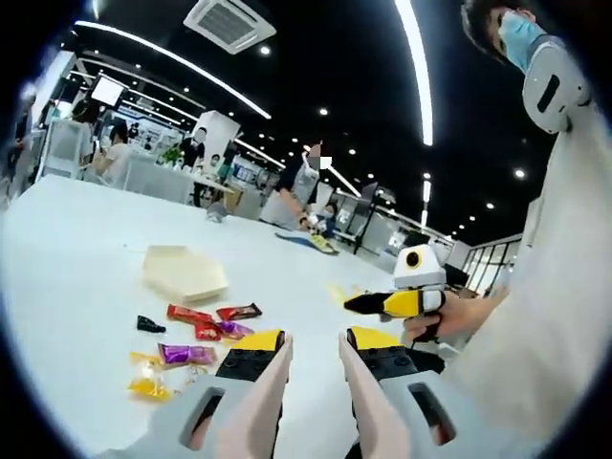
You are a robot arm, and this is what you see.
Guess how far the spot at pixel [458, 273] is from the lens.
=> 281.6 cm
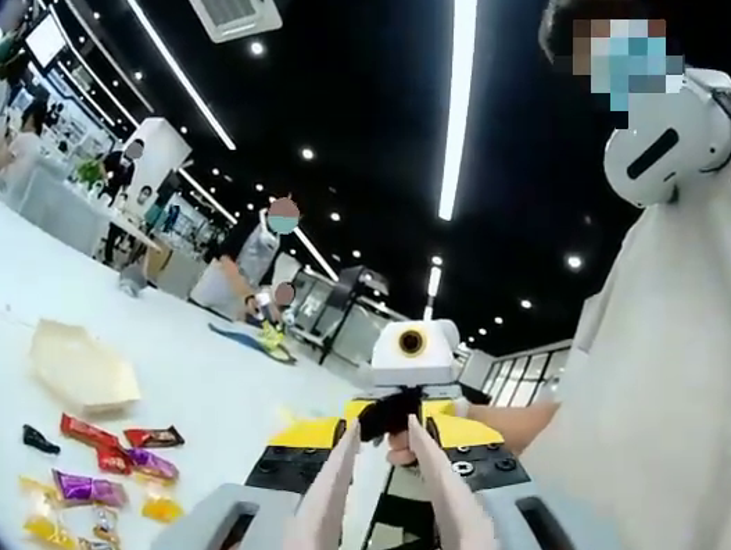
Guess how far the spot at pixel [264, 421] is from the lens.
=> 59.8 cm
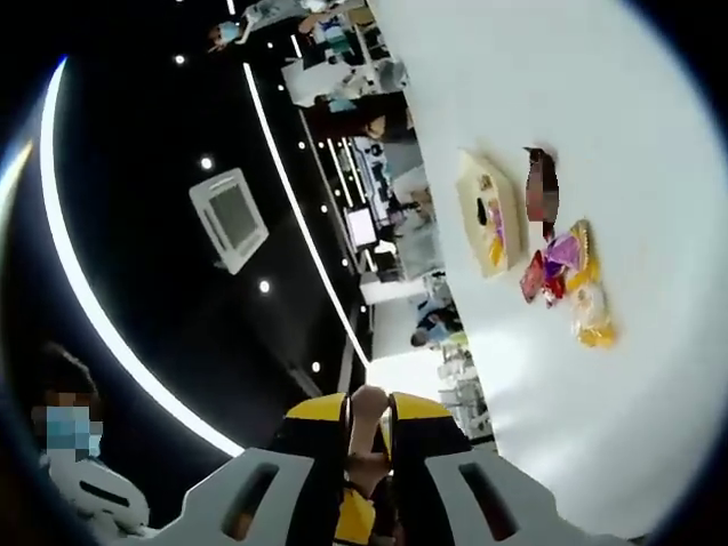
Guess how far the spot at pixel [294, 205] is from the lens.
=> 374.2 cm
